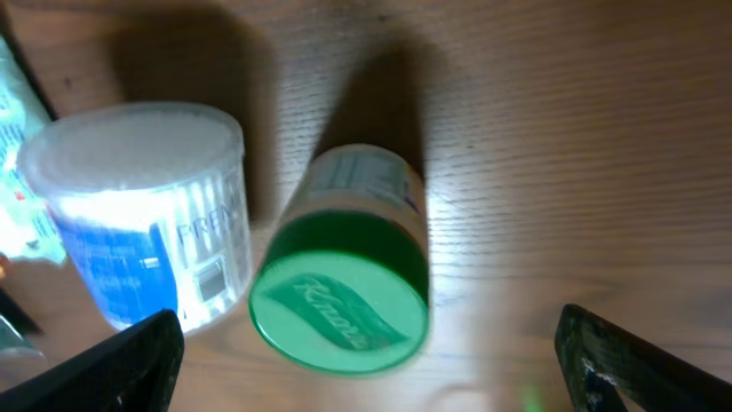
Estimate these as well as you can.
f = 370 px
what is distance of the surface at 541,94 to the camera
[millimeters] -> Around 162 mm.
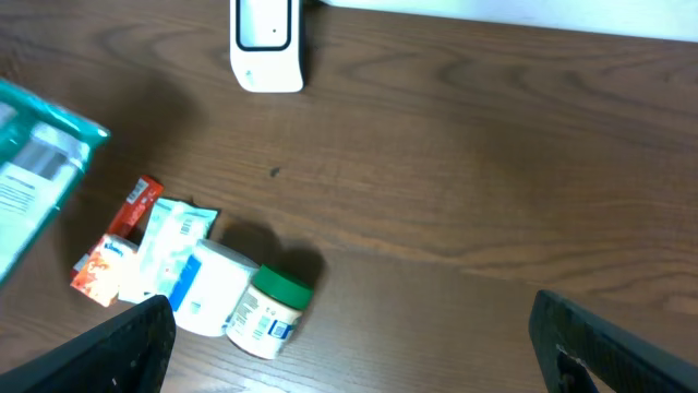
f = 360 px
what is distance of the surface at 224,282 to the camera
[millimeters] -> Around 371 mm.
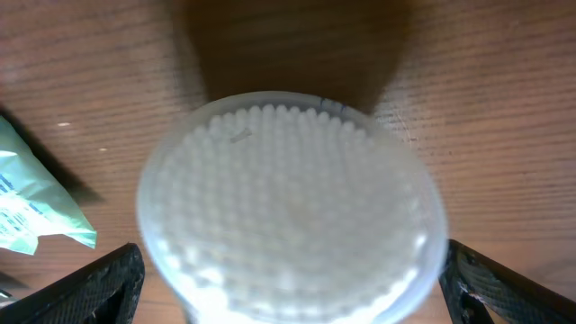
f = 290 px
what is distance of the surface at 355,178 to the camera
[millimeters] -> Around 82 mm.
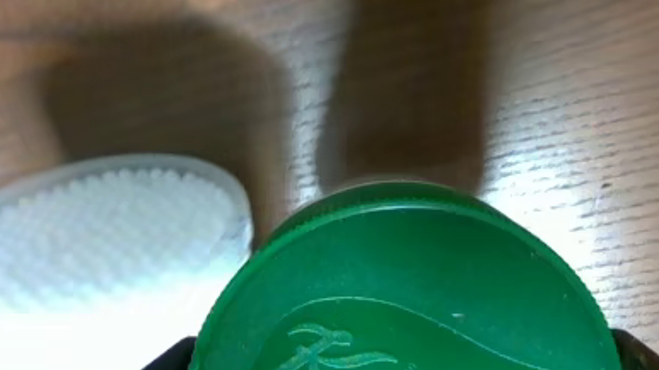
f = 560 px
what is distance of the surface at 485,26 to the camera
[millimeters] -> Around 147 mm.
